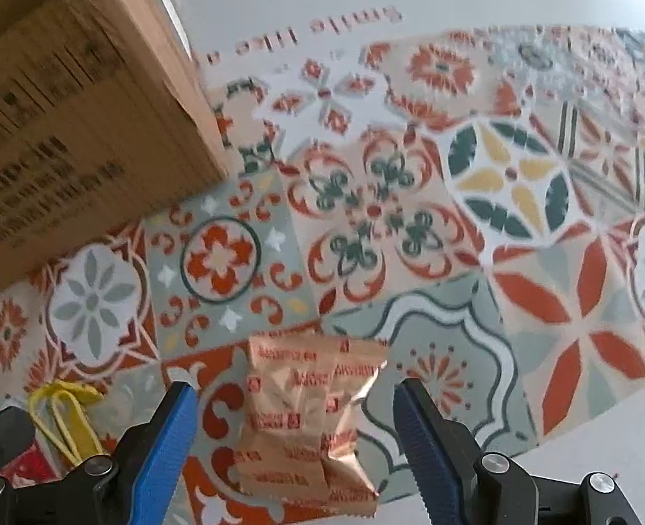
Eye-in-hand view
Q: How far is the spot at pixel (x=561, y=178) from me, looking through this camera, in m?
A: 0.214 metres
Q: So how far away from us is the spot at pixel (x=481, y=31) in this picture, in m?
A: 0.269 metres
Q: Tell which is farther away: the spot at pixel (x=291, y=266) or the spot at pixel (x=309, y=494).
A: the spot at pixel (x=291, y=266)
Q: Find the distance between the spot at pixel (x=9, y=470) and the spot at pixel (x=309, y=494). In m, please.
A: 0.201 metres
